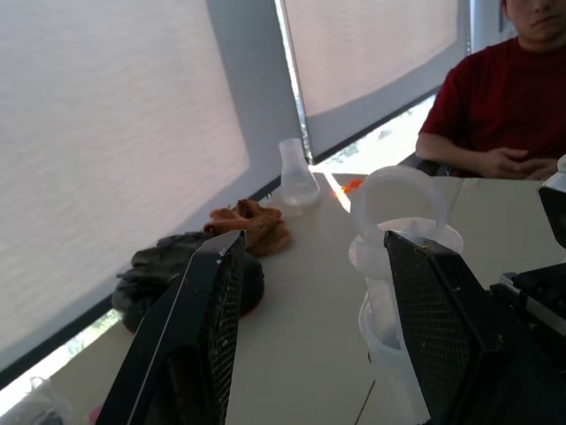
The surface at (297, 41) is further than the surface at (140, 61) by how much? In cm, please. Return JSON.

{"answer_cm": 34.1}

Say the depth of the surface at (132, 311). In cm, please. Return JSON.

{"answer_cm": 48.3}

What's the length of the vector from the surface at (140, 61) to the surface at (199, 212)? In cm, please. Return JSON.

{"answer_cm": 38.5}

Using depth, how far is the surface at (132, 311) from the surface at (346, 58)? In cm, please. Return JSON.

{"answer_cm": 110.8}

How much farther into the scene does the surface at (346, 58) lie than the surface at (477, 62)? In cm, please. Return JSON.

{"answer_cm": 23.6}

